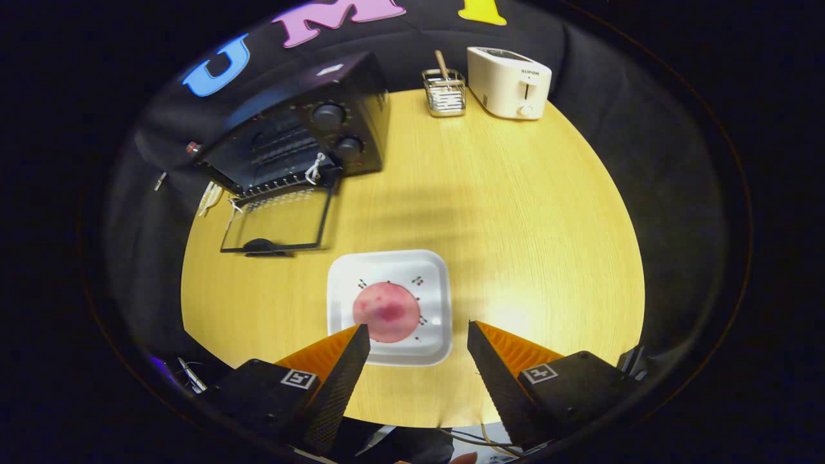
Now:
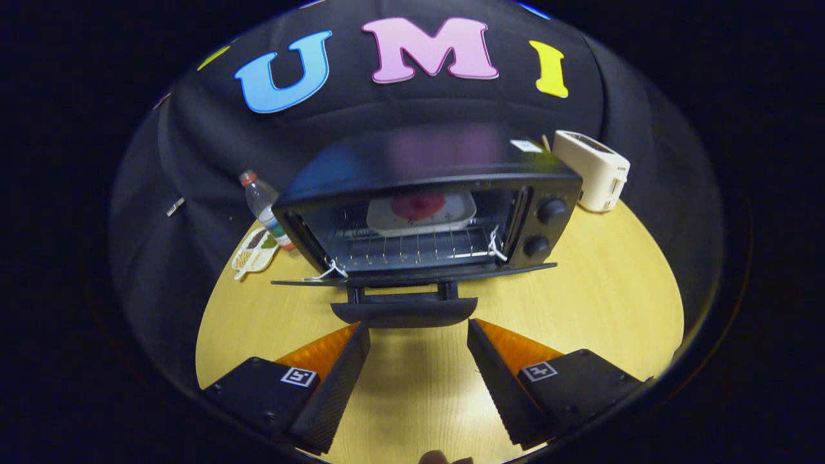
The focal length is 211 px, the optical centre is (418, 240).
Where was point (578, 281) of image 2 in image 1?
[422, 202]
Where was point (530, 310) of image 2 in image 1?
[352, 227]
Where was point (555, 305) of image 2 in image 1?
[380, 225]
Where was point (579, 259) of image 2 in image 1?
[438, 177]
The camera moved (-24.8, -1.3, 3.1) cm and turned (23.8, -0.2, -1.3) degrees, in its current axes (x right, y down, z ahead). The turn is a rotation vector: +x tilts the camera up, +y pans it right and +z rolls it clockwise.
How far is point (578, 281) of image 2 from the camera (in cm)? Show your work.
Match in image 1: (422, 202)
Lens distortion: too large to triangulate
Estimated depth ≈ 26.1 cm
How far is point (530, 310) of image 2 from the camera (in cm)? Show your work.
Match in image 1: (352, 227)
Lens distortion: too large to triangulate
Estimated depth ≈ 24.6 cm
